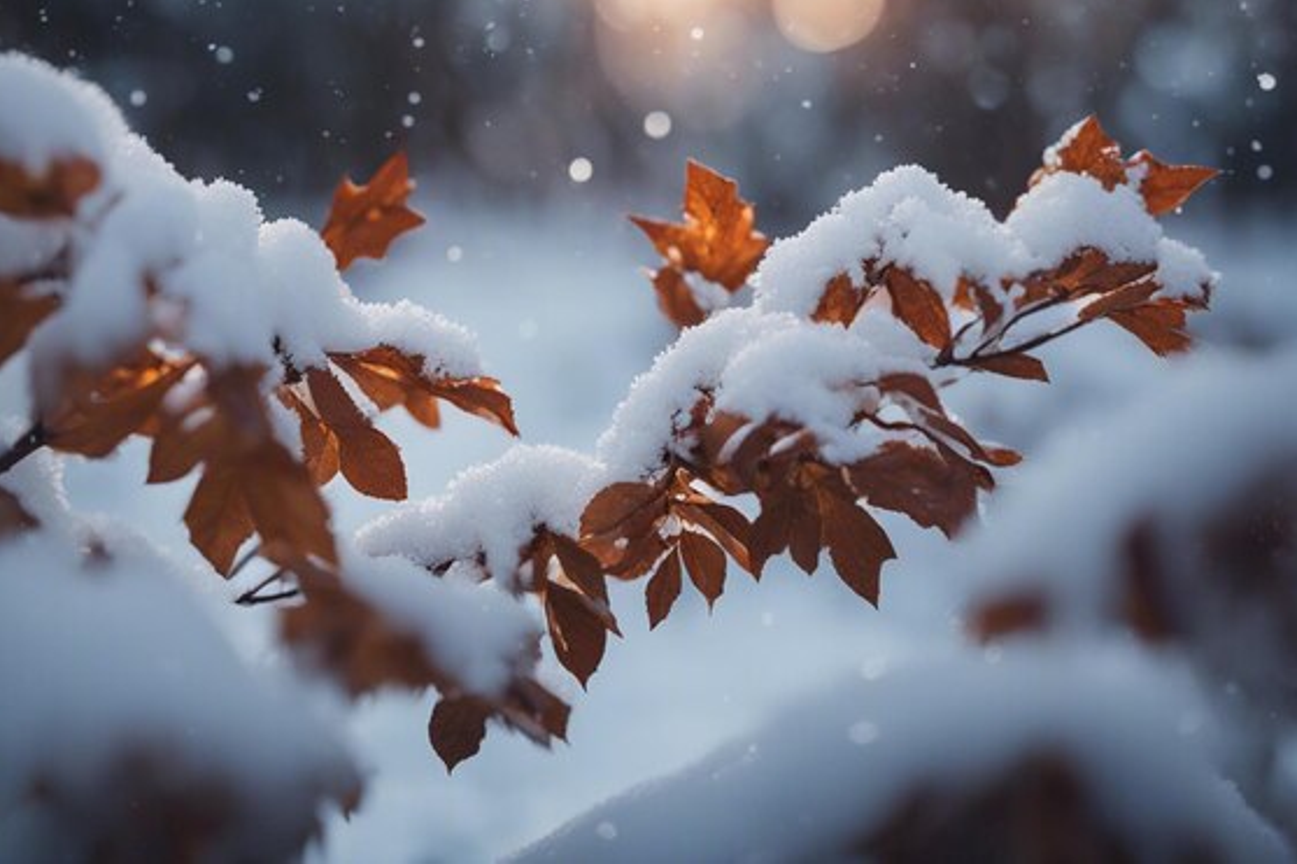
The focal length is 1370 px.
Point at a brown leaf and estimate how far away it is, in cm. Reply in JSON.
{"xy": [424, 387], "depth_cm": 53.2}
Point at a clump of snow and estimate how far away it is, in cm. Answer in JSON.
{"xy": [969, 236], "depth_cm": 52.7}
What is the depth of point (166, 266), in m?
0.417
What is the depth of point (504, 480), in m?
0.550
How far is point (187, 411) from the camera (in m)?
0.428
